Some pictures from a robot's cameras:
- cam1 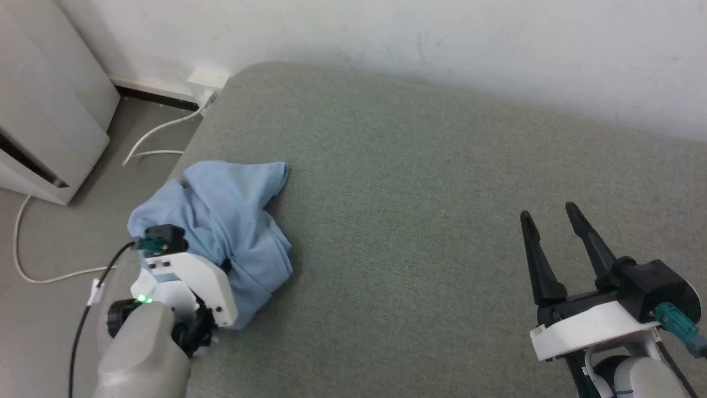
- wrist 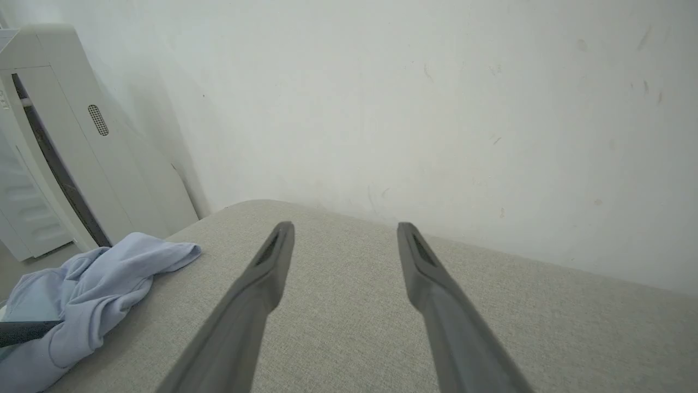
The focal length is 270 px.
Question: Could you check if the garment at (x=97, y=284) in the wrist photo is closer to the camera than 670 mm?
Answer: Yep

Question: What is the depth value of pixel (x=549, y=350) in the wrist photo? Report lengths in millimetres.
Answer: The distance between the lens and pixel (x=549, y=350) in the wrist photo is 224 mm.

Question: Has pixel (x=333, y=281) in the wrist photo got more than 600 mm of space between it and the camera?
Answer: Nope

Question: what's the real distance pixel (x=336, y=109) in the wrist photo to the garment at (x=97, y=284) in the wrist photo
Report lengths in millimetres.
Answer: Between pixel (x=336, y=109) in the wrist photo and the garment at (x=97, y=284) in the wrist photo, the distance is 462 mm.

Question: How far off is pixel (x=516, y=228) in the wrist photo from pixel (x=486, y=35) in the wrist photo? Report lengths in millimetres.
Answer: Going straight from pixel (x=486, y=35) in the wrist photo to pixel (x=516, y=228) in the wrist photo covers 316 mm.

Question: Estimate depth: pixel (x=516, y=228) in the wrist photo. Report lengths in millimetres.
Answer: Pixel (x=516, y=228) in the wrist photo appears at a camera distance of 466 mm.

